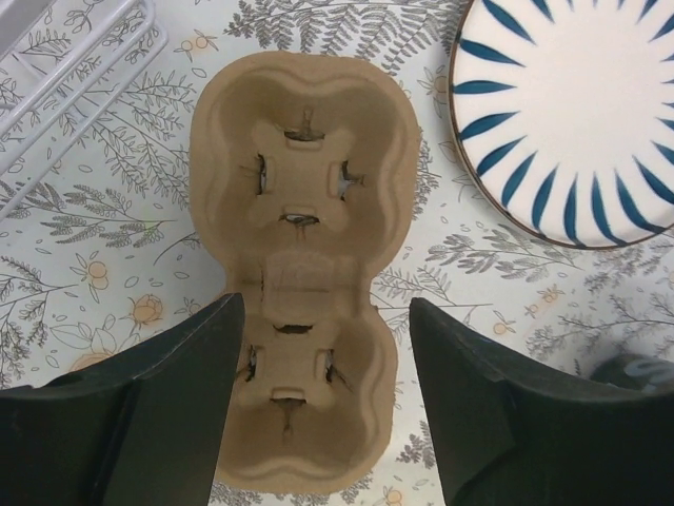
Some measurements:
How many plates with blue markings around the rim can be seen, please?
There is one plate with blue markings around its rim.
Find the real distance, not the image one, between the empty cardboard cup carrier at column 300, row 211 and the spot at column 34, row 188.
0.162 m
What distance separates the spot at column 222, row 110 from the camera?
0.188 m
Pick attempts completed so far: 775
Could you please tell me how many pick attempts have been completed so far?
So far, 775 pick attempts have been completed.
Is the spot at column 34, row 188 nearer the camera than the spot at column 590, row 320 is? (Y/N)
Y
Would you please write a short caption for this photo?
A robot gripper hovers over a brown moulded-pulp cup carrier on a botanical-patterned surface.
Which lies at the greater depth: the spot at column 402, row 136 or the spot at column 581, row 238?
the spot at column 581, row 238
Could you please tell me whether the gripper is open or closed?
The gripper is open, with a wide gap between its two fingers.
